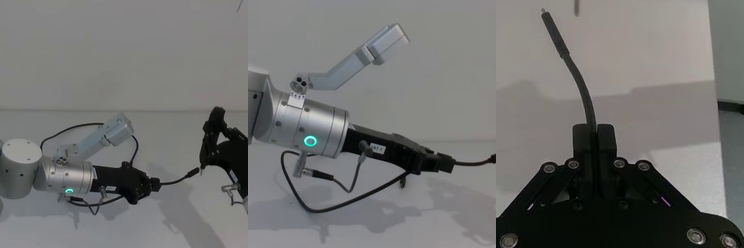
Query: Is the plug at 552,32 more distant from the camera than 40 centimetres?
A: Yes
B: No
Result: B
Query: Given the spot at pixel 502,183 and the spot at pixel 545,225, return the one closer to the camera.
A: the spot at pixel 545,225
B: the spot at pixel 502,183
Result: A
Query: the depth at the spot at pixel 659,64?
A: 55.6 centimetres
B: 98.1 centimetres
C: 17.9 centimetres
D: 31.5 centimetres
Result: D
Query: Depth to the spot at pixel 675,217, please.
A: 19.2 centimetres
B: 11.5 centimetres
Result: B
